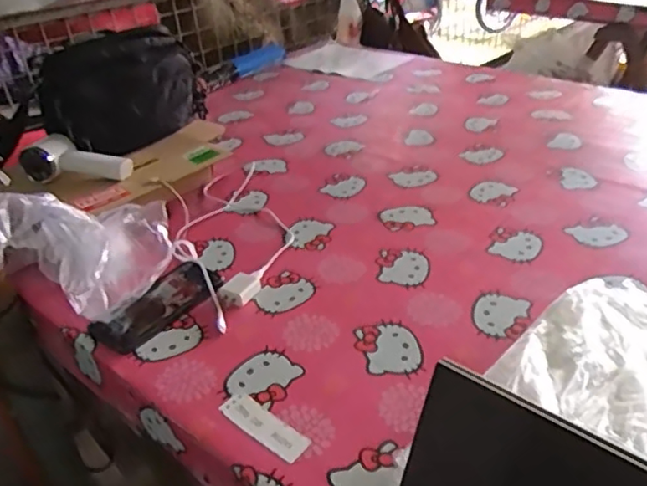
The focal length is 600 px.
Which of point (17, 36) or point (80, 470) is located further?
point (17, 36)

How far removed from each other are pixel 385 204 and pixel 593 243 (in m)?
0.310

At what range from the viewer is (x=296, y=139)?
1.203 m

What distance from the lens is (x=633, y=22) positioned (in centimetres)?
201.1

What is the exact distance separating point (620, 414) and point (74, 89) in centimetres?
80.9

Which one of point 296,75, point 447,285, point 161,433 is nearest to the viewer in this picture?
point 161,433

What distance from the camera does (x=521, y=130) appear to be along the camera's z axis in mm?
1171

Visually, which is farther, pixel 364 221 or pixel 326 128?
pixel 326 128

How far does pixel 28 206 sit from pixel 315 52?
1.160m

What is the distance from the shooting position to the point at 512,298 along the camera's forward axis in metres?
0.739

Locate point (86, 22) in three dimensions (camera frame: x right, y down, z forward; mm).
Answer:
(-512, -479, 1313)

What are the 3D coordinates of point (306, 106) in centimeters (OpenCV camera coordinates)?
(-3.8, -30.8, 135.3)

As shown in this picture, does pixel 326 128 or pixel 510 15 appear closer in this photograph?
pixel 326 128

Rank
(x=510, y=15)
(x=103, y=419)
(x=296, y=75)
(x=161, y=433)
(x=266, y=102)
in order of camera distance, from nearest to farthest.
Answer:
(x=161, y=433), (x=103, y=419), (x=266, y=102), (x=296, y=75), (x=510, y=15)

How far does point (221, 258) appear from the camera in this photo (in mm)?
853

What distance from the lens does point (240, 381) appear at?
65.7 cm

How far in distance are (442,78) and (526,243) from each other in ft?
2.500

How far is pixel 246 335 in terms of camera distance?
0.715 m

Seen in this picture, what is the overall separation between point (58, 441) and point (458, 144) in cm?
84.0

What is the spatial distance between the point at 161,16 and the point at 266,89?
0.305 metres

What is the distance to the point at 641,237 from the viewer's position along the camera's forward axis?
0.826 metres

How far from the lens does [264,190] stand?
1.026m

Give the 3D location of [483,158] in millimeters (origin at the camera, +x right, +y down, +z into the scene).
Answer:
(290, -153, 1077)
